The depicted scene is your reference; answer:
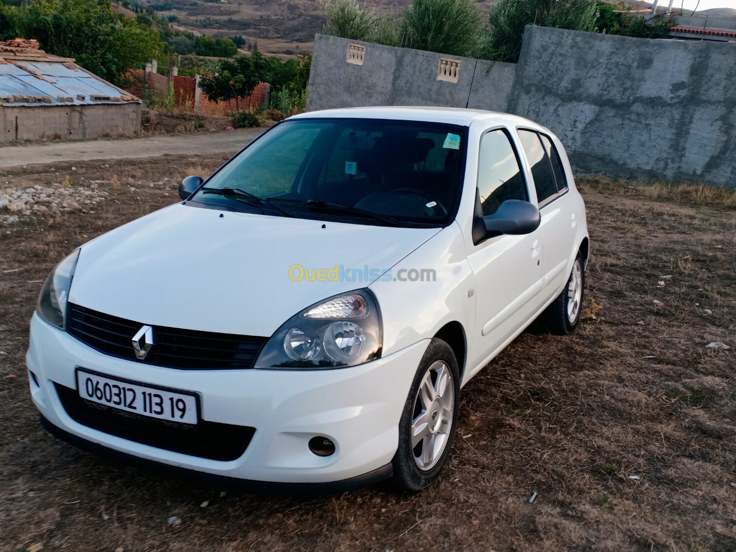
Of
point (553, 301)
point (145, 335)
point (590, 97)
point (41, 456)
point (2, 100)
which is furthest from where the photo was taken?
point (2, 100)

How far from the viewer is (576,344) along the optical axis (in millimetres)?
4791

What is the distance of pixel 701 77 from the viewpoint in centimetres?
1162

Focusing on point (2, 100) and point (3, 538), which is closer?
point (3, 538)

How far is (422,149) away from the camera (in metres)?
3.58

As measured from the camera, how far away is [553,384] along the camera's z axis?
410cm

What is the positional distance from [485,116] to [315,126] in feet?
3.30

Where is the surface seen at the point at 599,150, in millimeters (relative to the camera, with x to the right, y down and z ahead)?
(4461, -2418, 13017)

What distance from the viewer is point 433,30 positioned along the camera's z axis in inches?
755

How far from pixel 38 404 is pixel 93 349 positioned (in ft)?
1.50

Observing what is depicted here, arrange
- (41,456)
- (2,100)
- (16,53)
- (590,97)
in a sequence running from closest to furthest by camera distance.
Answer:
(41,456)
(590,97)
(2,100)
(16,53)

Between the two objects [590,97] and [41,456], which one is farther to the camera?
[590,97]

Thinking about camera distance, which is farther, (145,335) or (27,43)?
(27,43)

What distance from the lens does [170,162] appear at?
1345 centimetres

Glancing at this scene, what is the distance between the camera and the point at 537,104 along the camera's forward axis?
1374 centimetres

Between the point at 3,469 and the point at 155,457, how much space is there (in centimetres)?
95

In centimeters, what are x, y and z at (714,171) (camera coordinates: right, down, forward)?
(602, -182, 1172)

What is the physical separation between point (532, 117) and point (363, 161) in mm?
11046

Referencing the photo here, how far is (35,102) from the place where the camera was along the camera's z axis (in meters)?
18.4

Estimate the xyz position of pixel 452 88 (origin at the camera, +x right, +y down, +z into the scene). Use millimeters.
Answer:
(1999, -4458, 15990)

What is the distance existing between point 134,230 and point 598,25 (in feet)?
64.2

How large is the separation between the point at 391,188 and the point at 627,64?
1068 centimetres

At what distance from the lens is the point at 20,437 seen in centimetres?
323
